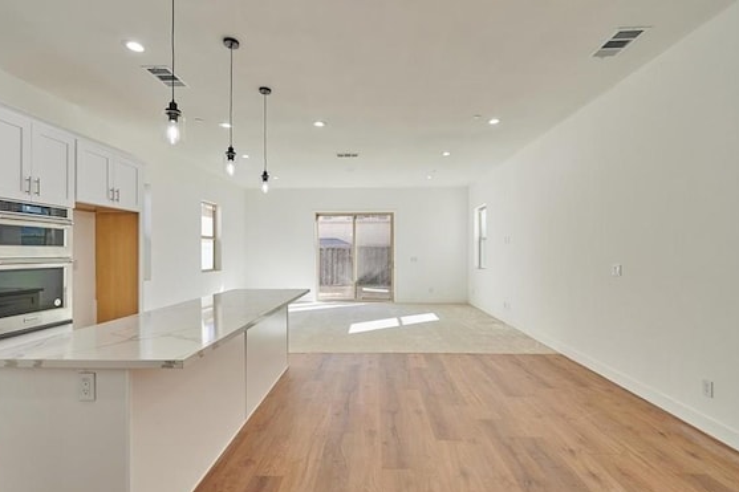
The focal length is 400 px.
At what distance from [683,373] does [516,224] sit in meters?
3.54

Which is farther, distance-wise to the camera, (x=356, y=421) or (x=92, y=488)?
(x=356, y=421)

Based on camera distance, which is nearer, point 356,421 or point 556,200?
point 356,421

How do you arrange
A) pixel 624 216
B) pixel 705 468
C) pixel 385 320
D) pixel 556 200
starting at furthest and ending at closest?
pixel 385 320 > pixel 556 200 > pixel 624 216 > pixel 705 468

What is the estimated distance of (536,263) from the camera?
552 centimetres

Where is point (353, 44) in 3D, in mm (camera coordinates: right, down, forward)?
(-116, -1454, 2868)

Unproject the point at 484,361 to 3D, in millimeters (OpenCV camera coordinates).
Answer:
(1291, 1290, 4526)

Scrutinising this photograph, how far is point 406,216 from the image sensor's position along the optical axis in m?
9.46

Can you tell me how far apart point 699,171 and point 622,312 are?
1397mm

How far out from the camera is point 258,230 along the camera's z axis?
9605 mm

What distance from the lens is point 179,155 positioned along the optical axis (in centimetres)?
634

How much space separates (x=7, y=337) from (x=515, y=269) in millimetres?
6026

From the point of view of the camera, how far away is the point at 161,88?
3.59 m

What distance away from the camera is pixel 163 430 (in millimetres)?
1790

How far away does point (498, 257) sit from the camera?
7.18 meters

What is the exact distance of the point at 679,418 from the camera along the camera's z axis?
295 cm

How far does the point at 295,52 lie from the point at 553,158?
348 centimetres

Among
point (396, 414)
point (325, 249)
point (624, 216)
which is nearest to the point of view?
point (396, 414)

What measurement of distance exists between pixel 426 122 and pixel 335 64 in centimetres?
175

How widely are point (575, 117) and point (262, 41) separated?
3.42 meters

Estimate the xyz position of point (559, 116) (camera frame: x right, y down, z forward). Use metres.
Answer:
(2.11, -1.45, 4.47)

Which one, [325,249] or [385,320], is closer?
[385,320]

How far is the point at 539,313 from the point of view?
17.9 ft
